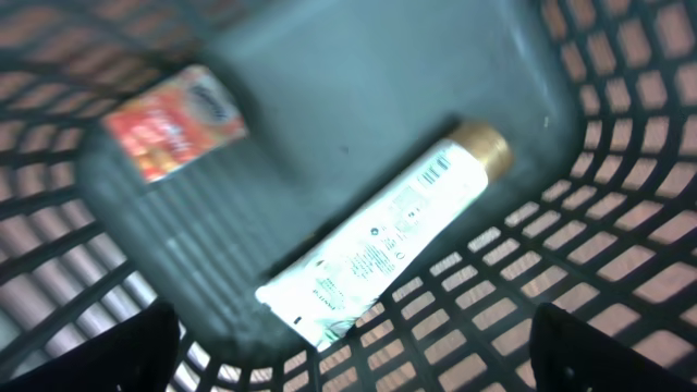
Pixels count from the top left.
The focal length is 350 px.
State how much farther from the camera pixel column 607, row 59 is than pixel column 46, row 302. (Unit: cm) Estimated 4.8 cm.
Depth estimate for pixel column 638, row 292, please. (Unit: cm) It's roughly 17.7 cm from the lens.
Tell me the distance between the camera and pixel column 597, row 161. (Unit: cm) Close to 26.4 cm.
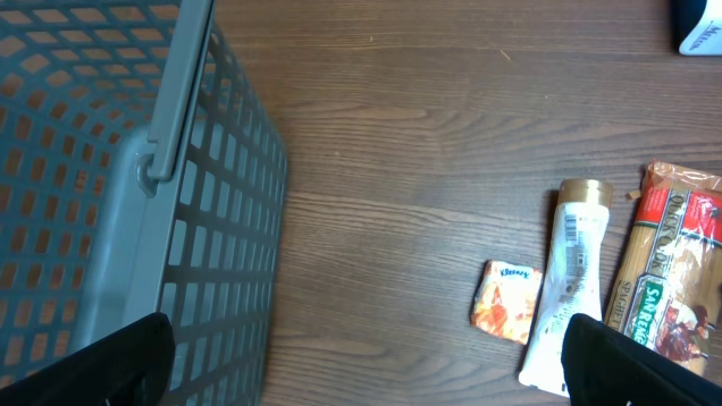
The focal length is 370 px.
State how much farther from the camera pixel column 352, row 265 is than pixel column 243, row 177. (Unit: cm) Estimated 12.4 cm.
Depth estimate for pixel column 73, row 194, please. (Unit: cm) It's roughly 41.3 cm from the lens.
Tell me the distance between the camera and pixel column 65, row 287. (Unit: cm) Close to 41.2 cm.
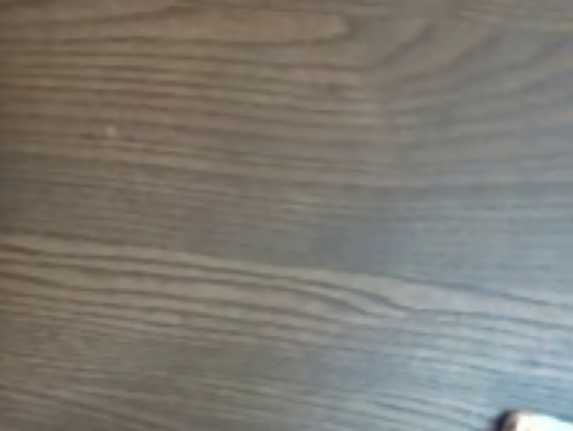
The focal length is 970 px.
Depth estimate for pixel column 164, row 411, please. (Unit: cm) It's roughly 42.2 cm from the lens.
Tell me the distance between the camera and pixel column 212, row 69. (Unit: cm) Close to 46.3 cm.
